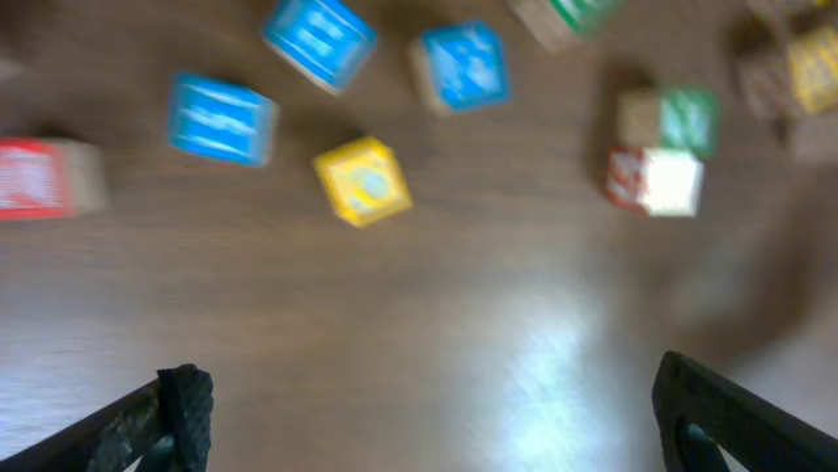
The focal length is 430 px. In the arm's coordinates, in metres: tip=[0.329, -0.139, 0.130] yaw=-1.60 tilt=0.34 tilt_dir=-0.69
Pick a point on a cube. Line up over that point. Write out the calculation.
Cube: at (359, 172)
Where the gripper would land: (361, 250)
Error right in the picture ≈ -0.003 m
Error up in the picture ≈ 0.044 m
Picture right, in the arm's axes = (cos(yaw), sin(yaw)) = (cos(-1.60), sin(-1.60)) = (-0.029, -1.000)
Picture up, in the arm's axes = (-sin(yaw), cos(yaw)) = (1.000, -0.029)
Move = error right × picture right + error up × picture up = -0.003 × (-0.029, -1.000) + 0.044 × (1.000, -0.029) = (0.044, 0.002) m
New position = tip + move = (0.329, -0.139) + (0.044, 0.002) = (0.373, -0.137) m
Length of the move = √(0.044² + 0.002²) = 0.044 m
Lined up before the move (within 0.02 m)? 0.044 ≥ 0.02, so no
